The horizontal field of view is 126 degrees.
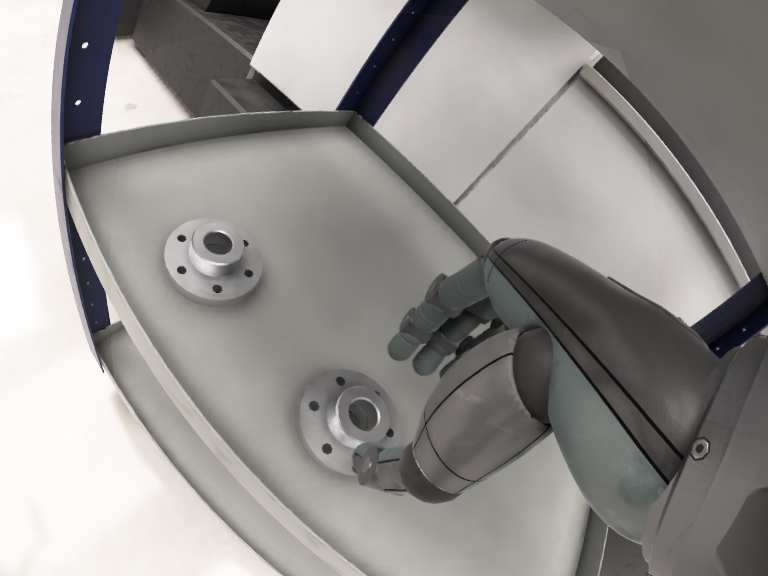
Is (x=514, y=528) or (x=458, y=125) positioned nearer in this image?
(x=514, y=528)

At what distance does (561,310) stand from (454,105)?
0.585 m

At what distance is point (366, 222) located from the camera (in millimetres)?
397

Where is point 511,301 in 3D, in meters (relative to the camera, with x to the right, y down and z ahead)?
(0.040, 0.004, 0.104)

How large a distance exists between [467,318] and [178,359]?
185 millimetres

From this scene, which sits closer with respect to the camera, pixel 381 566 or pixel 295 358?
pixel 381 566

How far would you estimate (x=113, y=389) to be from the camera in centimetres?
50.9

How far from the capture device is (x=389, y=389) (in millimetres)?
278

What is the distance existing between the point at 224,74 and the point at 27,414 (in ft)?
3.472

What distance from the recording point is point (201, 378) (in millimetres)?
199

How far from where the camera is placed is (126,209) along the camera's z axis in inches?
8.97

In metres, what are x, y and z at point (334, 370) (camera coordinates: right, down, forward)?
(-0.036, 0.060, 0.249)

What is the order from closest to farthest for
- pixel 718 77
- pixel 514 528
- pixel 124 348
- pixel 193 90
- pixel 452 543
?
pixel 718 77, pixel 452 543, pixel 514 528, pixel 124 348, pixel 193 90

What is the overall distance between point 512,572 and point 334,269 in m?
0.328

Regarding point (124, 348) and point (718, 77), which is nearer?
point (718, 77)

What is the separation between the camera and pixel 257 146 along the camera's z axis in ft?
1.212

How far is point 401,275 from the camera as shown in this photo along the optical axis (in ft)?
1.231

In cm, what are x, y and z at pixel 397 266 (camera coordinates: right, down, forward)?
(1.5, -2.3, 38.1)

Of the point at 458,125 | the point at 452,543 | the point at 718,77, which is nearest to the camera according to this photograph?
the point at 718,77

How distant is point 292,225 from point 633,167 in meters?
0.519

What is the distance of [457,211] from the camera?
1.613ft

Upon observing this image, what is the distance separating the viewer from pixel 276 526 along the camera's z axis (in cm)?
42.8

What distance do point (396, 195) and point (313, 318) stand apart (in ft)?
0.854
